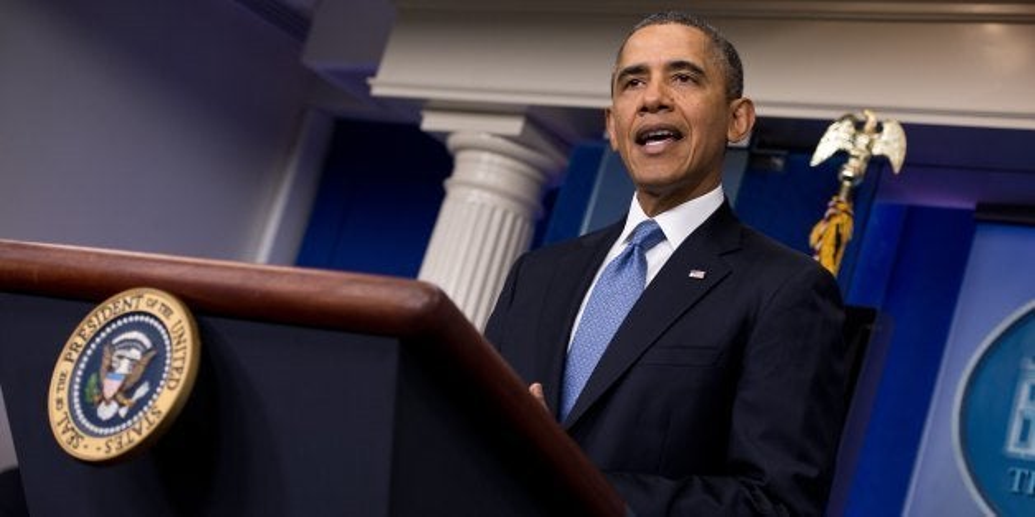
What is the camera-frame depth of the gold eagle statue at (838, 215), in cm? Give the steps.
Edges: (897, 121), (813, 258)
Actual span parallel to the image plane ≈ 31.5 cm
Span in the image = √((897 - 813)² + (258 - 121)²) = 161 px
Focal length ≈ 2400 px
Depth = focal length · actual span / span in the image = 2400 · 31.5 / 161 = 469.6 cm
